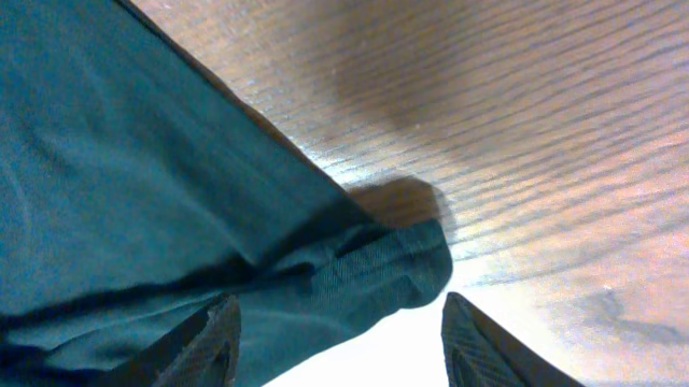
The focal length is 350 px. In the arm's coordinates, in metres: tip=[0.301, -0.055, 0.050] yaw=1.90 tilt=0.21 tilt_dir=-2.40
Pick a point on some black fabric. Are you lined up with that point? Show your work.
Black fabric: at (166, 211)
Where the gripper would land: (350, 256)
Error right in the picture ≈ -0.088 m
Error up in the picture ≈ 0.009 m
Picture right, in the arm's axes = (cos(yaw), sin(yaw)) = (cos(1.90), sin(1.90)) = (-0.323, 0.946)
Picture up, in the arm's axes = (-sin(yaw), cos(yaw)) = (-0.946, -0.323)
Move = error right · picture right + error up · picture up = -0.088 · (-0.323, 0.946) + 0.009 · (-0.946, -0.323) = (0.020, -0.086) m
New position = tip + move = (0.301, -0.055) + (0.020, -0.086) = (0.321, -0.141) m
Distance to move = √(0.020² + (-0.086)²) = 0.088 m
Lined up (within 0.02 m)? 0.088 ≥ 0.02, so no
